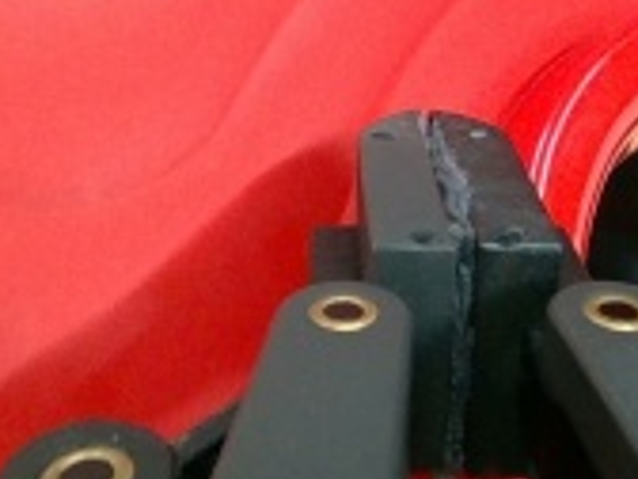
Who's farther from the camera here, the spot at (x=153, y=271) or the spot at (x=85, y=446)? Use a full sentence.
Of the pair the spot at (x=153, y=271) and the spot at (x=85, y=446), the one farther out is the spot at (x=153, y=271).
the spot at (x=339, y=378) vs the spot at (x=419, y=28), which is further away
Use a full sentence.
Comparing the spot at (x=419, y=28) and the spot at (x=339, y=378), the more distant object is the spot at (x=419, y=28).
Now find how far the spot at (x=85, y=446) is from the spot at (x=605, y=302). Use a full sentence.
The real-world distance between the spot at (x=605, y=302) and the spot at (x=85, y=446) is approximately 5 cm.
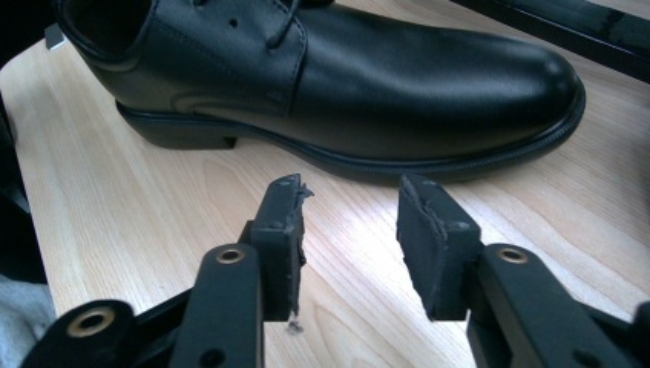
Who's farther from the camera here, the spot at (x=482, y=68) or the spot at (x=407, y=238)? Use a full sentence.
Of the pair the spot at (x=482, y=68) and the spot at (x=407, y=238), the one farther out is the spot at (x=482, y=68).
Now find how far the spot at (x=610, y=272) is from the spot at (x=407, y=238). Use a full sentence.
The real-world distance between the spot at (x=407, y=238) and the spot at (x=610, y=272) is approximately 12 cm.
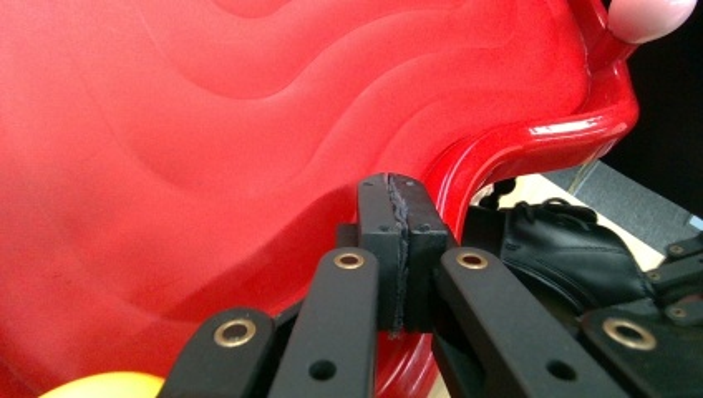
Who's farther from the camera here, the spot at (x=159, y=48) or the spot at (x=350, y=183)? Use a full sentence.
Of the pair the spot at (x=159, y=48) and the spot at (x=350, y=183), the one farther out is the spot at (x=350, y=183).
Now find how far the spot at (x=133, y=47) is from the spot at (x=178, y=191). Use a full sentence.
The real-world distance between the spot at (x=178, y=191) and the spot at (x=133, y=47) is approximately 4 cm.
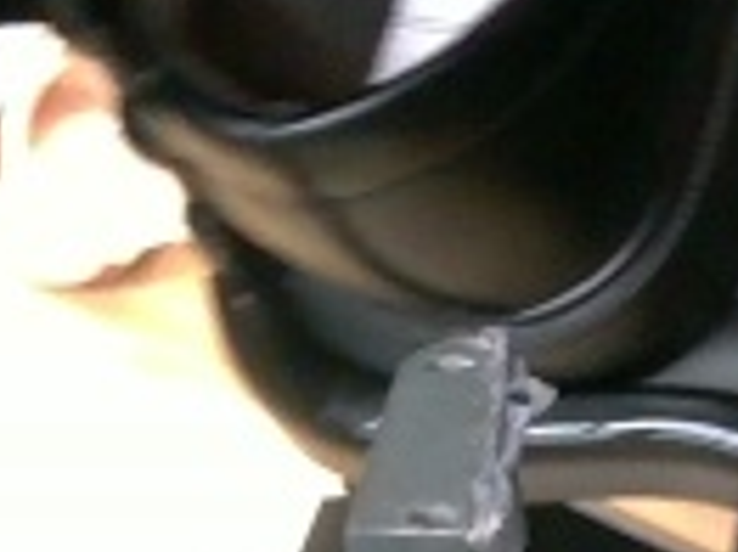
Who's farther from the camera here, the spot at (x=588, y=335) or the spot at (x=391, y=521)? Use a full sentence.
Of the pair the spot at (x=588, y=335) and the spot at (x=391, y=521), the one farther out is the spot at (x=588, y=335).
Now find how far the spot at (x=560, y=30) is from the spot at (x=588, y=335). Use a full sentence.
The real-world distance between the spot at (x=588, y=335) and the spot at (x=560, y=30) is approximately 6 cm.
